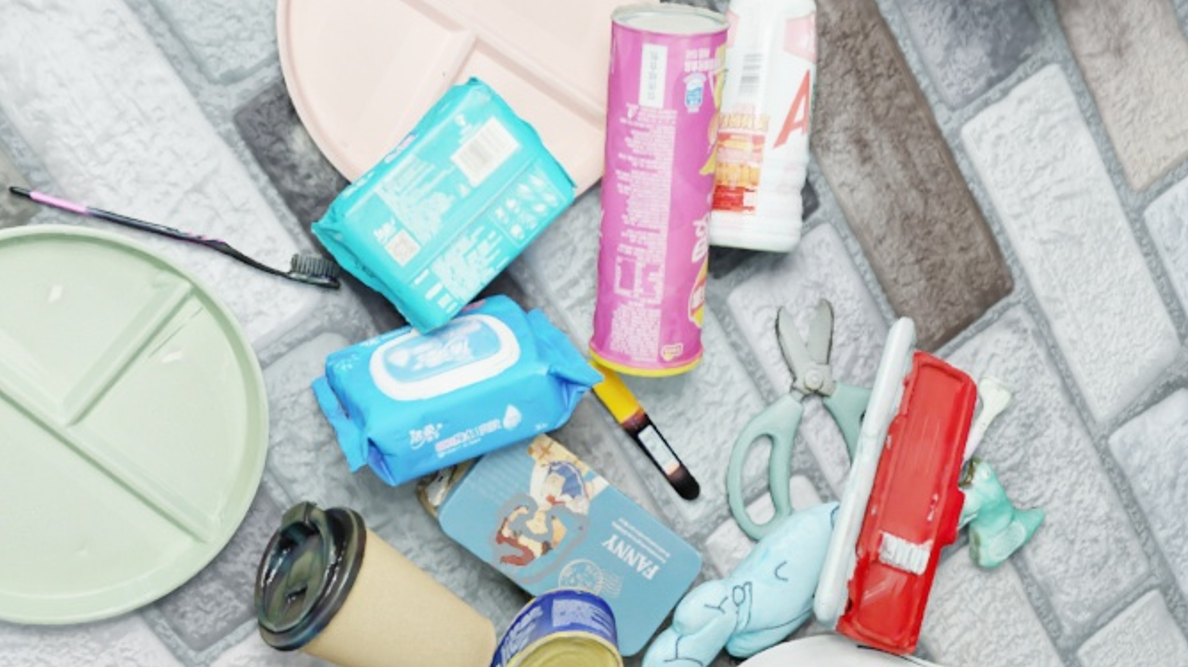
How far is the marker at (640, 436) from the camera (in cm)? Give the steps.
Edges: (592, 363), (698, 498)
Actual span across the line of sight ≈ 11.1 cm
Span in pixels = √((698 − 592)² + (498 − 363)²) = 172 px
Focal length ≈ 1630 px
Distance = focal length × actual span ÷ span in pixels = 1630 × 11.1 ÷ 172 = 105.2 cm
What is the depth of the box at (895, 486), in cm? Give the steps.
Edges: (944, 360), (861, 645)
Actual span across the line of sight ≈ 19.5 cm
Span in pixels = √((944 − 861)² + (645 − 360)²) = 297 px
Distance = focal length × actual span ÷ span in pixels = 1630 × 19.5 ÷ 297 = 107.0 cm
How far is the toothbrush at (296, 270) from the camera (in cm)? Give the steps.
Edges: (8, 193), (339, 277)
Actual span across the line of sight ≈ 19.3 cm
Span in pixels = √((339 − 8)² + (277 − 193)²) = 341 px
Distance = focal length × actual span ÷ span in pixels = 1630 × 19.3 ÷ 341 = 92.3 cm
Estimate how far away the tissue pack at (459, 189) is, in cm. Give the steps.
Edges: (366, 285), (532, 126)
Actual span across the line of sight ≈ 13.1 cm
Span in pixels = √((532 − 366)² + (285 − 126)²) = 230 px
Distance = focal length × actual span ÷ span in pixels = 1630 × 13.1 ÷ 230 = 92.8 cm
